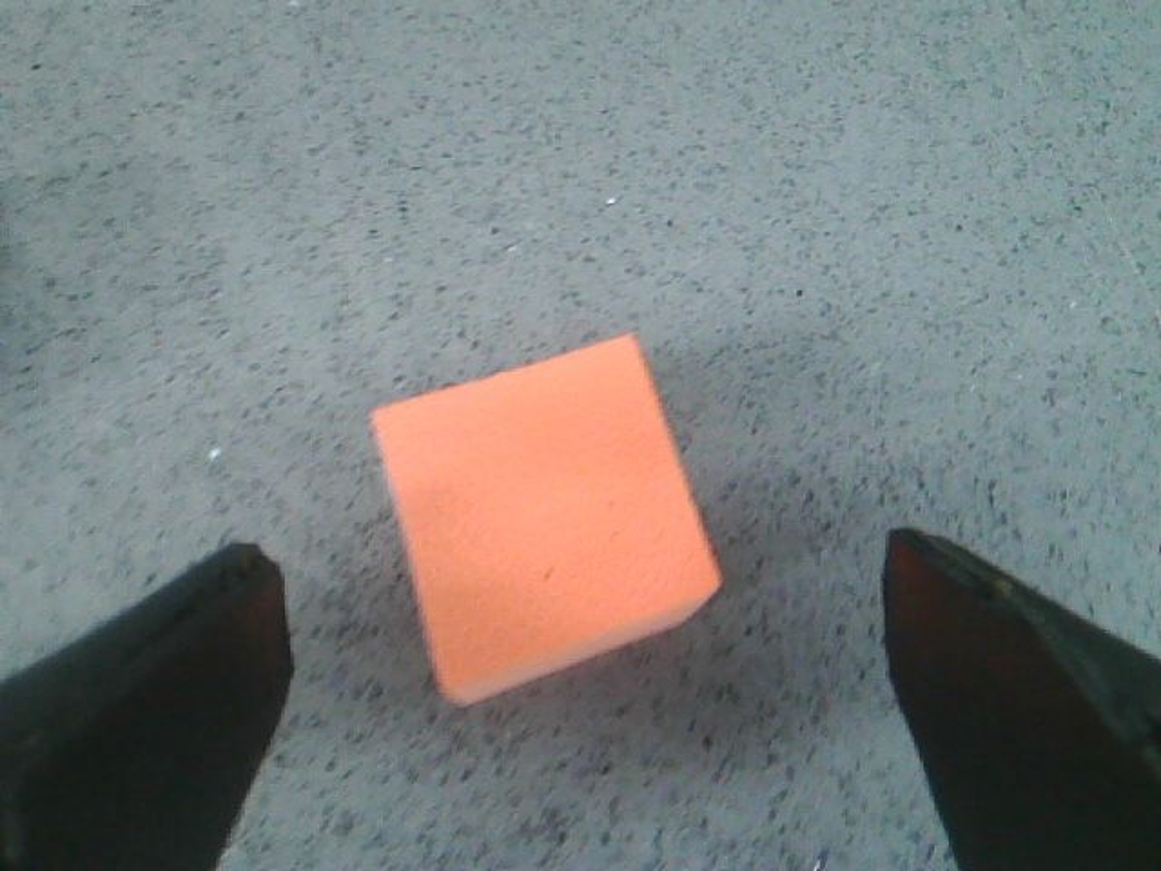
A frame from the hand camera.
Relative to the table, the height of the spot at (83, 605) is 0 cm.
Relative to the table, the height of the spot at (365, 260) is 0 cm.
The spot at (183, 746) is 15 cm above the table.
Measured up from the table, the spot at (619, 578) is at 6 cm.
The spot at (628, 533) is 6 cm above the table.
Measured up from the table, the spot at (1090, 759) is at 16 cm.
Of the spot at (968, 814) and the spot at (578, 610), the spot at (578, 610) is lower.
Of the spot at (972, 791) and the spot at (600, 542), the spot at (600, 542) is lower.
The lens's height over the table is 24 cm.
